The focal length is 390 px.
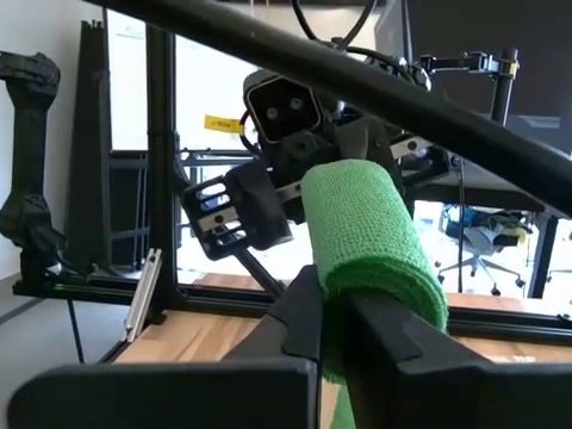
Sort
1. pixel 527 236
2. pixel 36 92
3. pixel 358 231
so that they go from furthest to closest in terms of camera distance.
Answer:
pixel 527 236, pixel 36 92, pixel 358 231

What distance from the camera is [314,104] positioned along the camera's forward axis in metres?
0.267

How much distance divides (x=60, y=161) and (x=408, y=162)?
9.669 ft

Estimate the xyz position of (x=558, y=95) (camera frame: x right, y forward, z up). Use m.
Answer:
(2.179, 3.013, 0.949)

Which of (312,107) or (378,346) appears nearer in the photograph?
(378,346)

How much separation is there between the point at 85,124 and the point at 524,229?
318.2cm

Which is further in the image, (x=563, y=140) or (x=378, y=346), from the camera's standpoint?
(x=563, y=140)

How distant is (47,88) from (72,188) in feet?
7.219

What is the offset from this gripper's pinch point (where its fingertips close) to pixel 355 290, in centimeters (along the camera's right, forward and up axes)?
(0.3, -2.2, 0.2)

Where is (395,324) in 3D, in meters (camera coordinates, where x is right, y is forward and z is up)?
(0.020, 0.070, -0.020)

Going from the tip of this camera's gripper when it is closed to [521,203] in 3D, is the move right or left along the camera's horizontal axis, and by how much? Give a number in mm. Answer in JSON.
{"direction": "right", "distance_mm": 545}

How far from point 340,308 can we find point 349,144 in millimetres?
168

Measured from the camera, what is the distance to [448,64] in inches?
45.87

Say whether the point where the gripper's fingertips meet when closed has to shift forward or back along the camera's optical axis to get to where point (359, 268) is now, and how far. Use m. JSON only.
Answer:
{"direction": "back", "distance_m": 0.022}

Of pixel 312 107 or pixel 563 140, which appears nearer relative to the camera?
pixel 312 107

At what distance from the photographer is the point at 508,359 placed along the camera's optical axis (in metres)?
0.549

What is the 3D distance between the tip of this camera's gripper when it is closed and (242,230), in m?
0.162

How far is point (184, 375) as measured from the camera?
3.5 centimetres

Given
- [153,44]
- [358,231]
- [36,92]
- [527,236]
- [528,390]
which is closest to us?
[528,390]

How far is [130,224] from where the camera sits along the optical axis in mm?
2664

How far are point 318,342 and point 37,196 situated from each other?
0.743m

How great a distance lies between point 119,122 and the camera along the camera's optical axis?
8.165 ft

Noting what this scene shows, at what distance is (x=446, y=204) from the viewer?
92.1cm

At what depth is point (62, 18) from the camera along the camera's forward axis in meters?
2.892

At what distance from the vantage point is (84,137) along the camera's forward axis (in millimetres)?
2507

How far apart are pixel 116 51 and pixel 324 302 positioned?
2.774 meters

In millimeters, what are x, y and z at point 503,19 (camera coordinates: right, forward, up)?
(1699, 2952, 1522)
